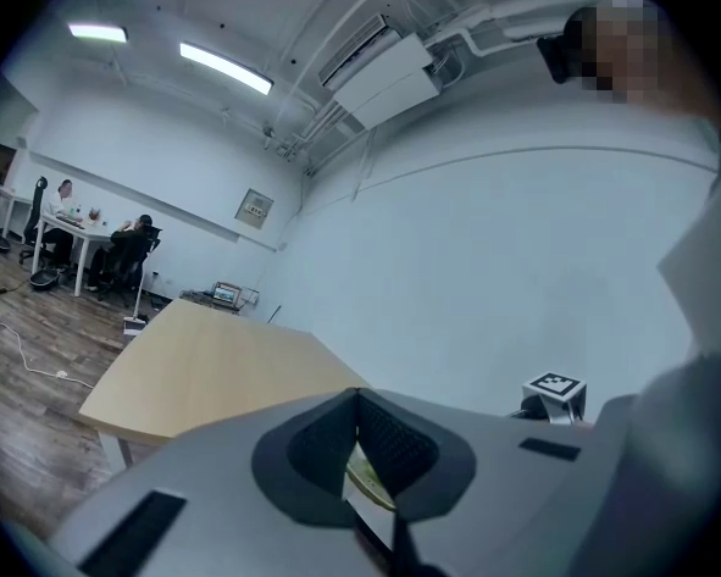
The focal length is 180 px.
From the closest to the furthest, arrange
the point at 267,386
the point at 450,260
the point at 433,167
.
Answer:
the point at 267,386, the point at 450,260, the point at 433,167

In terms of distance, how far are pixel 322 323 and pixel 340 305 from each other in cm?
23.4

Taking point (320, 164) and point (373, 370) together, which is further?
point (320, 164)

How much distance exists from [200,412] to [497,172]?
1.456m

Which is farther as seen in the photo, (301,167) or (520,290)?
(301,167)

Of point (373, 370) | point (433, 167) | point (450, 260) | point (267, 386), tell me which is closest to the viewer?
point (267, 386)

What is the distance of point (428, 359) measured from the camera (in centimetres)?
74.0

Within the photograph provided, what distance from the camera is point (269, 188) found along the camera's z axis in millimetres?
2666

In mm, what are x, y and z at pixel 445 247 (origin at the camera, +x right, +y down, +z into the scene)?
(419, -206, 858)

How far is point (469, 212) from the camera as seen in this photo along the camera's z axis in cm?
81.2

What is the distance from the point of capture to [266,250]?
2842 millimetres

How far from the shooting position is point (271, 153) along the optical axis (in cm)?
255.0

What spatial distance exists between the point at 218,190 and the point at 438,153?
9.690 ft

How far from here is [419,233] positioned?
100.5cm

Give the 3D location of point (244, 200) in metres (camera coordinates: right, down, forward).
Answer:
(-1.813, -1.412, 2.474)

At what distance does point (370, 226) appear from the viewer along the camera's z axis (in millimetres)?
1360

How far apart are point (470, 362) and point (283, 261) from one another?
2.620 meters

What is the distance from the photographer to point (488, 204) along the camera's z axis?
745 millimetres

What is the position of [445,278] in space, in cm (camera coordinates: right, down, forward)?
(39.2, -4.7, 80.8)

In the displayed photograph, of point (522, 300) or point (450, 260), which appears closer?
point (522, 300)

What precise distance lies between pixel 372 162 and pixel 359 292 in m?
1.489

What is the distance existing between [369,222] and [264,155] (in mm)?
2632

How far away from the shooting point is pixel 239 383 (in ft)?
1.541
